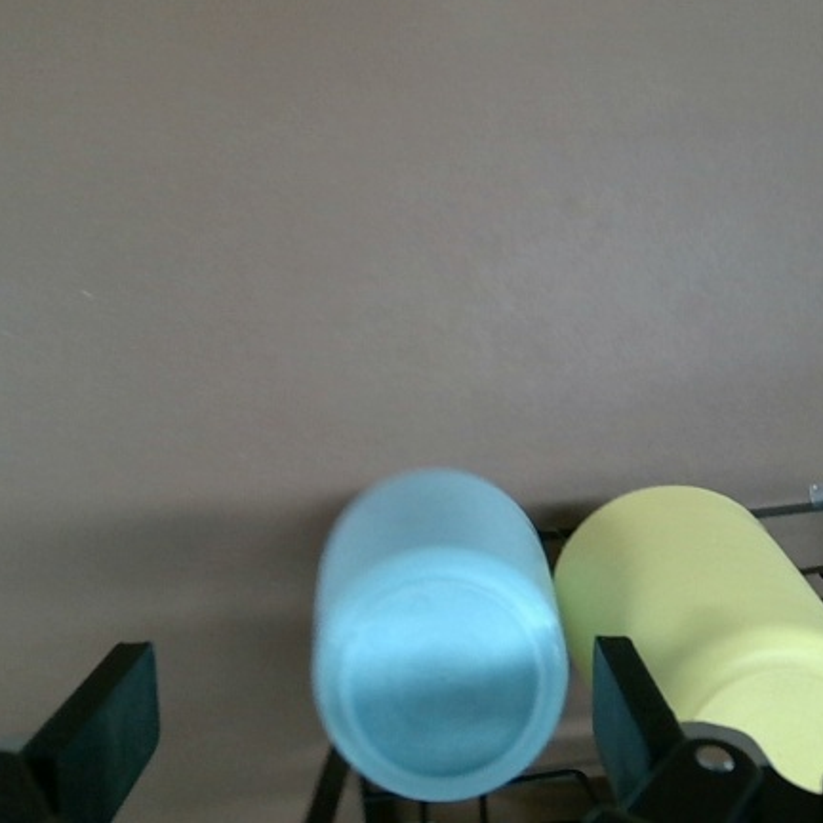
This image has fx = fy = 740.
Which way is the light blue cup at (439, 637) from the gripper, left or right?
right
